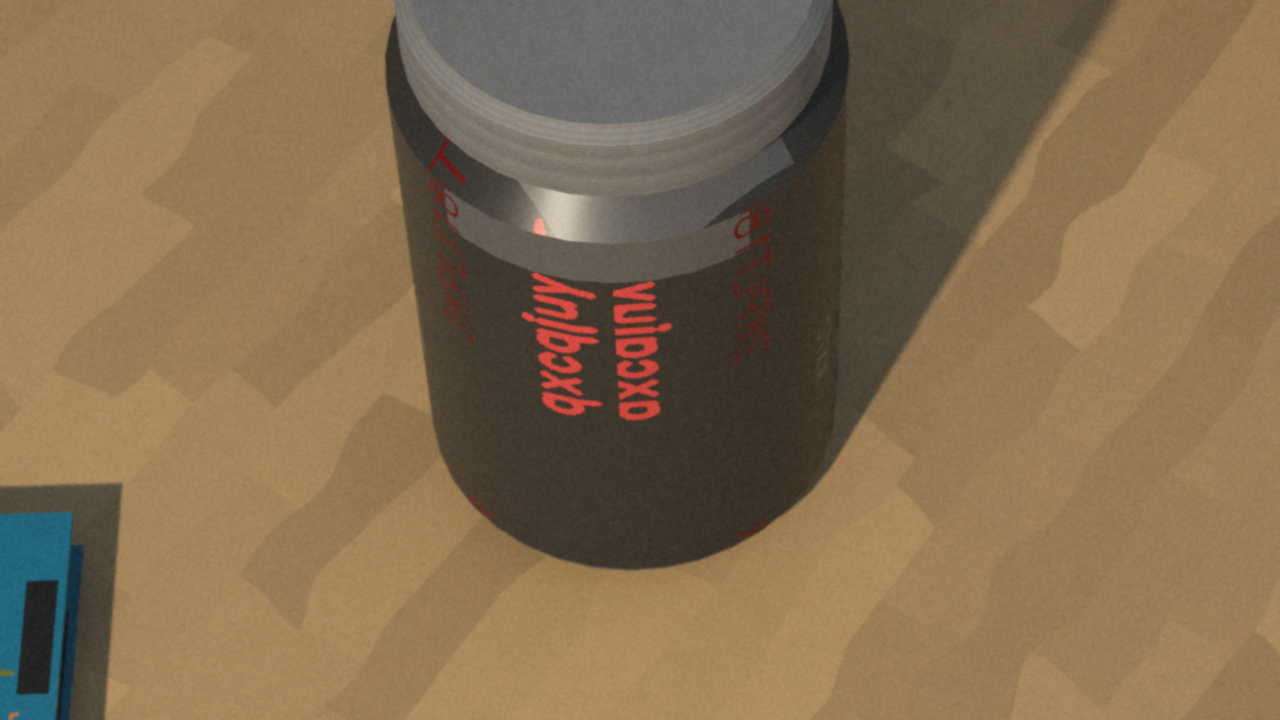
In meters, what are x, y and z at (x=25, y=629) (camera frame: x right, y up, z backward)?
(-0.093, -0.041, -0.520)

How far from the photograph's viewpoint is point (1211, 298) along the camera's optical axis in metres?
0.562

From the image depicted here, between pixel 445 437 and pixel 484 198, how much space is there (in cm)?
7.8

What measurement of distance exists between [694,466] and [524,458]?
0.025m

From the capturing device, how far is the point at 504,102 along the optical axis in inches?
17.56

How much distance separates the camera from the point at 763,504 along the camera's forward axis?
0.526 m

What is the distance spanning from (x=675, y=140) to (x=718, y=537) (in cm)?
9.9

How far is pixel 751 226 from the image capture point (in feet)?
1.523

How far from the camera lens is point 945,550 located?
53.7 cm

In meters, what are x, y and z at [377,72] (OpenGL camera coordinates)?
(-0.046, 0.050, -0.593)

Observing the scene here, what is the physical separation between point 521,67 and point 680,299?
0.042 m

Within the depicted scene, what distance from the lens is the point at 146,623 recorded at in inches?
20.99

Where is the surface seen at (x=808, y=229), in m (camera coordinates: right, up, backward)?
(0.024, 0.018, -0.478)

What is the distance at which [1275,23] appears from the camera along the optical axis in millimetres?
594

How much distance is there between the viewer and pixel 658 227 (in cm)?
45.7

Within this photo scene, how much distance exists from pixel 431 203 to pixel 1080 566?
5.04 inches

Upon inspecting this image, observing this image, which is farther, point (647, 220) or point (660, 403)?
point (660, 403)

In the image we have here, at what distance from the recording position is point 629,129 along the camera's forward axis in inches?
17.47

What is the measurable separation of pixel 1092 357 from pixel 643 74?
136 millimetres

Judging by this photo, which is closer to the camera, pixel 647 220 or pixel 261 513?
pixel 647 220

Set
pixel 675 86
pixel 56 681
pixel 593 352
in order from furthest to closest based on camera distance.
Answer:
pixel 56 681 > pixel 593 352 > pixel 675 86

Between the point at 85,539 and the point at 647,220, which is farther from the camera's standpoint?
the point at 85,539

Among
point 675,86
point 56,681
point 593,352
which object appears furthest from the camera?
point 56,681
